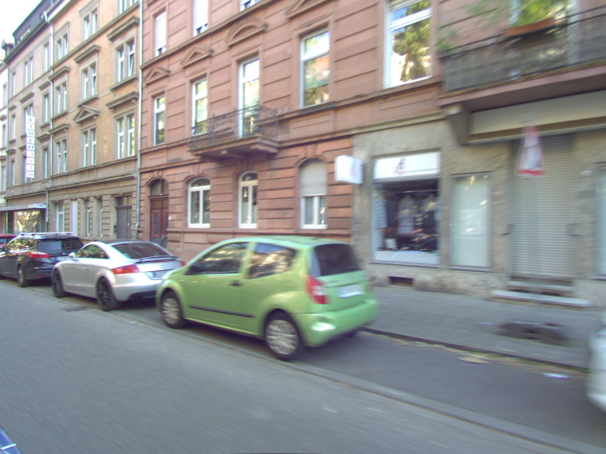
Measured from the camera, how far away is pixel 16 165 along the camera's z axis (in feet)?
91.6

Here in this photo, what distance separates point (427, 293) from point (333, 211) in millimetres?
3198

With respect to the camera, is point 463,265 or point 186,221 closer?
point 463,265

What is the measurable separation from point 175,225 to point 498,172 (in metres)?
11.4

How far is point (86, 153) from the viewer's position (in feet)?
68.4

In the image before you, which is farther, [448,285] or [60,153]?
[60,153]

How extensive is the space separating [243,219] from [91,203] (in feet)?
36.8

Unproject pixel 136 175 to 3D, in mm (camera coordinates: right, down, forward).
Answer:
(-7538, -2247, 16584)

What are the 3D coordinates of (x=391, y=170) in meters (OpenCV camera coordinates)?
(2.15, -1.35, 9.42)

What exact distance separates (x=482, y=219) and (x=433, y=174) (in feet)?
4.55

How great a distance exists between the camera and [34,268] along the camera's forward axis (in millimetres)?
9797

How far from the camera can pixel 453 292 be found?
8338 millimetres

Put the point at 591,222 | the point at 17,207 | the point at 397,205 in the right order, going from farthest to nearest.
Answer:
the point at 17,207 → the point at 397,205 → the point at 591,222

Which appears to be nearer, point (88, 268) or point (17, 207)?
point (88, 268)

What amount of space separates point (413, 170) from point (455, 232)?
170 centimetres

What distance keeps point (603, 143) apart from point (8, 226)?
3653 cm

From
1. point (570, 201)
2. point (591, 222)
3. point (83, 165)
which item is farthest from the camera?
point (83, 165)

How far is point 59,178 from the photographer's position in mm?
22396

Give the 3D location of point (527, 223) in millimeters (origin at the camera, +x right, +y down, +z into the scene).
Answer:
(4497, -72, 7936)

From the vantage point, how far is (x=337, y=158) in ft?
33.9

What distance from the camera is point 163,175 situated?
15.5 metres

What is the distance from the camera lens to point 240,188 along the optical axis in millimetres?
12991

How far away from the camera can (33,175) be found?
24907 millimetres
